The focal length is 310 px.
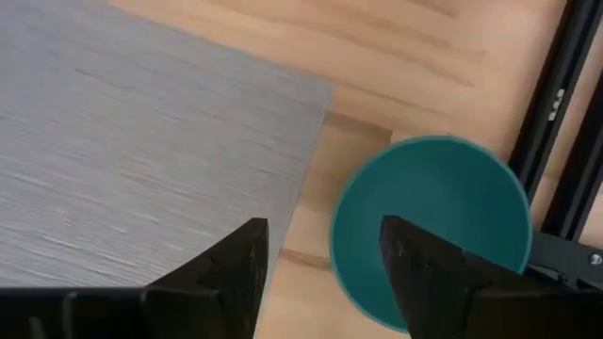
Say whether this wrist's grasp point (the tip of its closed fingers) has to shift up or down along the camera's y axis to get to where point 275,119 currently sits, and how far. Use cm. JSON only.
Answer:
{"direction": "up", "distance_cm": 6.7}

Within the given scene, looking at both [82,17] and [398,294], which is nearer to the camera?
[398,294]

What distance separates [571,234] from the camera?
0.944 ft

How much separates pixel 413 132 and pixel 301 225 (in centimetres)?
13.7

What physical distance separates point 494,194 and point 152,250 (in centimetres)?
31.6

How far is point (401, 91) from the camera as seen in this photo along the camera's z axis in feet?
0.928

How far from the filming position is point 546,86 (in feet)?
0.919

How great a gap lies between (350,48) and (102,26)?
8.60 inches

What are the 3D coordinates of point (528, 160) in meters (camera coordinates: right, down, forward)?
(0.215, -0.011, 0.283)

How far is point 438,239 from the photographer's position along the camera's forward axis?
8.3 centimetres

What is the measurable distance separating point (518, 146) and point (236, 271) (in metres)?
0.322

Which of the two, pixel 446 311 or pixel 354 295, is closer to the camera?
pixel 446 311

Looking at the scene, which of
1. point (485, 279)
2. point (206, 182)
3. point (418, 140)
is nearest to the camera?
point (485, 279)

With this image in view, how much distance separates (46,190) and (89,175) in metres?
0.041

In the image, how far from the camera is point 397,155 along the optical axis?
26.3cm

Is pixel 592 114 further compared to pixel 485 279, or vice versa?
pixel 592 114

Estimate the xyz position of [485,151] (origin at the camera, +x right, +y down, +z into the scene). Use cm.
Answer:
(15.2, -1.7, 24.6)

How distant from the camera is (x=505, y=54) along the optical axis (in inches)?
11.17

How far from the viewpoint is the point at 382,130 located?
0.286 meters

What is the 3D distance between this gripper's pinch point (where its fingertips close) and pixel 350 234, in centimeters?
18.2

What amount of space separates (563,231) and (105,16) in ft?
1.511

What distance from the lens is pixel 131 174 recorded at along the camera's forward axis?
0.279 m

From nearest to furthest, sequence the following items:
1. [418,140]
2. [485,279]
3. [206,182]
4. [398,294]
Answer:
[485,279] < [398,294] < [418,140] < [206,182]

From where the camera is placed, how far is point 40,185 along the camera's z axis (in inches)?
10.86

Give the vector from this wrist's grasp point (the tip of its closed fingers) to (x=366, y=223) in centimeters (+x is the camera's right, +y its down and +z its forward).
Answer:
(5.4, 3.0, 18.1)

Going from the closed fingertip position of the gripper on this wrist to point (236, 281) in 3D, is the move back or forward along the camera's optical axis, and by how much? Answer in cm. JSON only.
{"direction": "back", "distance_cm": 4.3}

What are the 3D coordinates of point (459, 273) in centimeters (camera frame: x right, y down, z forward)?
(3.5, 2.2, 6.5)
